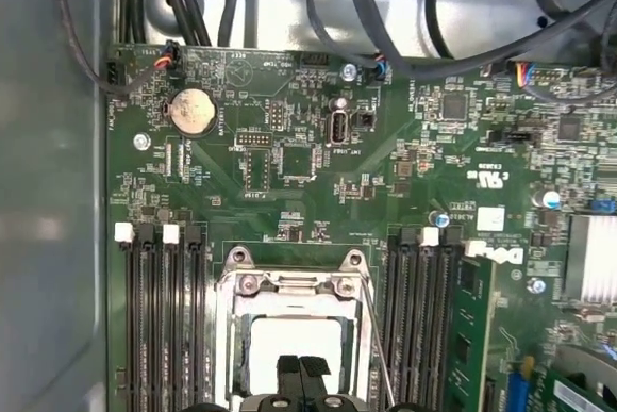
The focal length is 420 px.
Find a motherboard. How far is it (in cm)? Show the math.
Location: (292, 191)
Edges: (111, 243), (609, 246)
Span in the image = √((609 - 111)² + (246 - 243)²) = 498 px
Real span ≈ 23.9 cm
Depth = focal length · real span / span in the image = 420 · 23.9 / 498 = 20.2 cm
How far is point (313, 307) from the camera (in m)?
0.20
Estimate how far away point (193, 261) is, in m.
0.20
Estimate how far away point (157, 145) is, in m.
0.20
